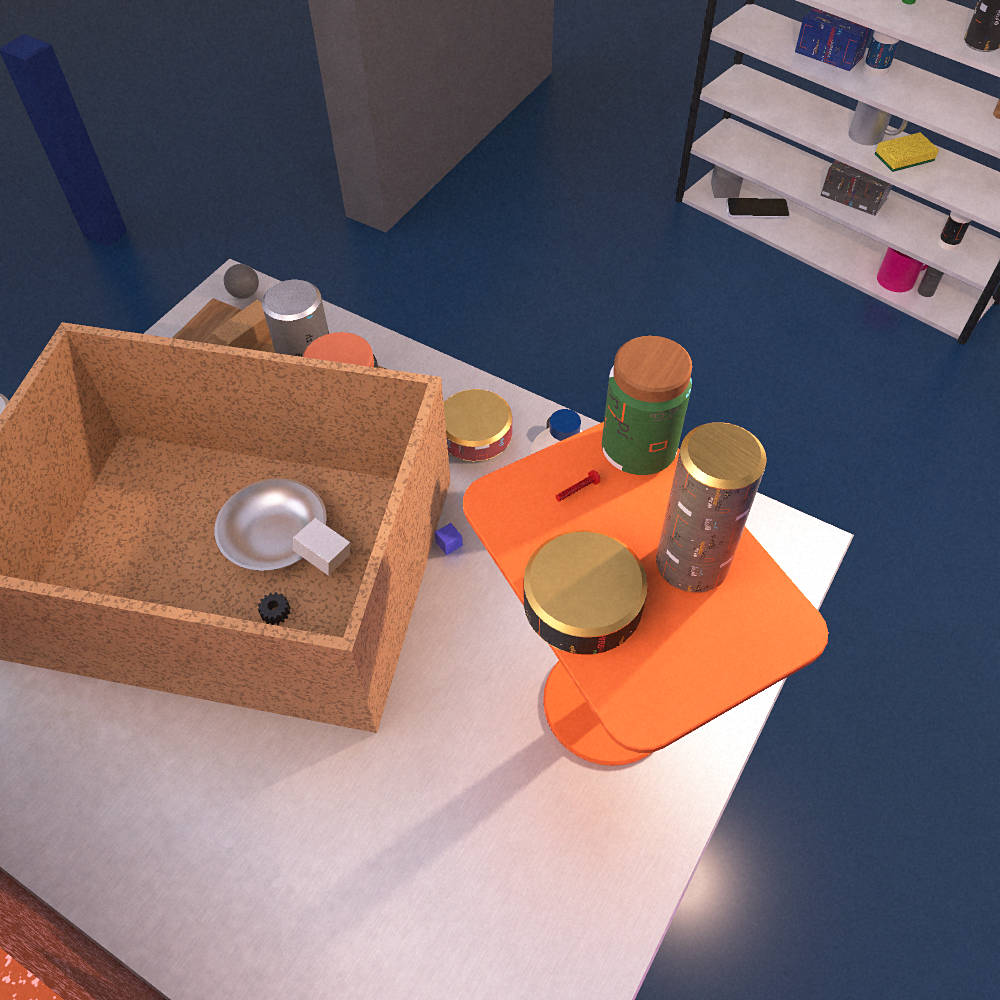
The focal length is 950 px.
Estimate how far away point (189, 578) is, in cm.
99.1
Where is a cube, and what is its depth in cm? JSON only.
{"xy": [448, 538], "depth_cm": 99.5}
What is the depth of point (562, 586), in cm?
64.9
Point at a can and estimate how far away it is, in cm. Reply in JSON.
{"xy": [477, 424], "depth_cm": 106.6}
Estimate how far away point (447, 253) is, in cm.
229.8
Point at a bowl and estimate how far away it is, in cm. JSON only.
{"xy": [266, 523], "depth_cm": 102.5}
